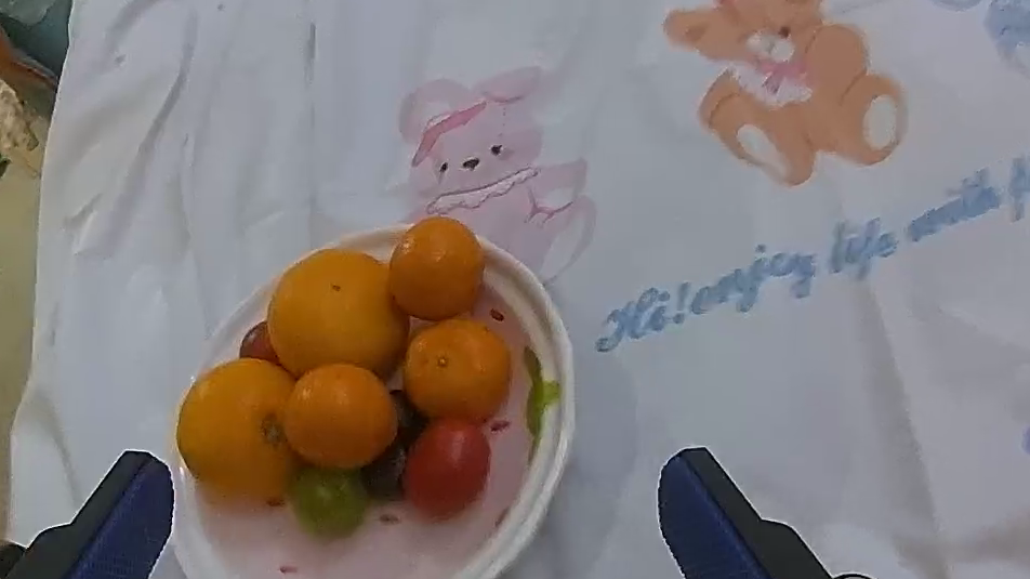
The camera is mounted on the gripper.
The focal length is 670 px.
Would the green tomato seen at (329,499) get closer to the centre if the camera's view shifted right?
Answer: no
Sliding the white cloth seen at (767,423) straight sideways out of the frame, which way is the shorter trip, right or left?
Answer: right
